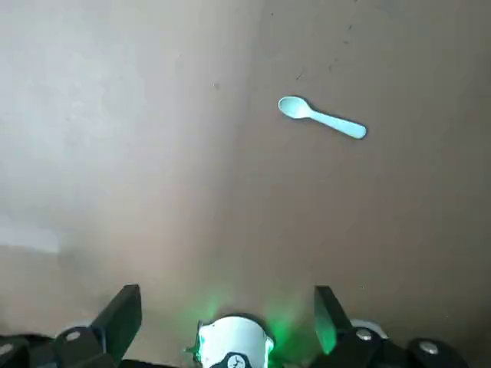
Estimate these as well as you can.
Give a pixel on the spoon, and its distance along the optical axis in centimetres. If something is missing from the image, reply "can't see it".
(322,119), 50.3cm

